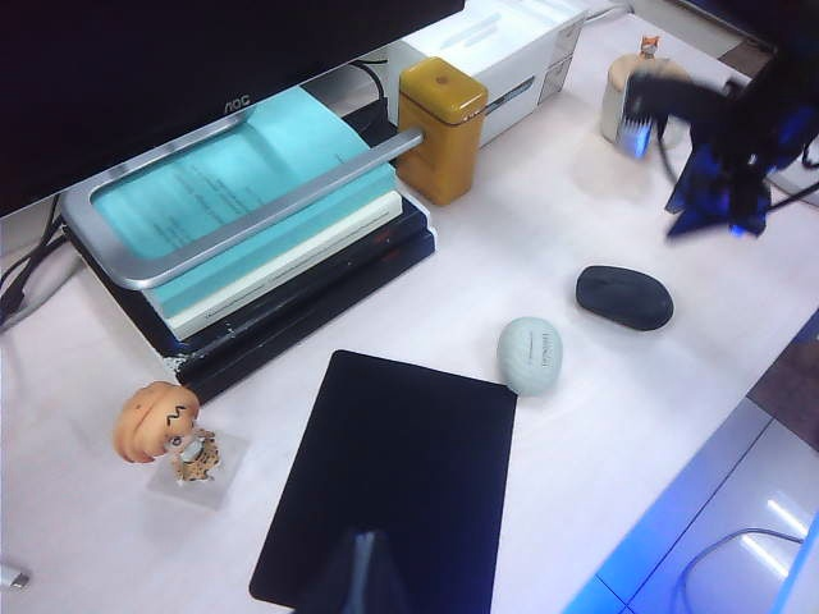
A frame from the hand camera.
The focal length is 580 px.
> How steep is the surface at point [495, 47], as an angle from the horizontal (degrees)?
1
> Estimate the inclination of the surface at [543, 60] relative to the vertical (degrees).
2
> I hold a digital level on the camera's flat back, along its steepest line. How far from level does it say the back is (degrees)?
35
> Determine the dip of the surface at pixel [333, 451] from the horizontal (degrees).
1
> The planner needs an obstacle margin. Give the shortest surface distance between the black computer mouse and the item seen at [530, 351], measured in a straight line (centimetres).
7
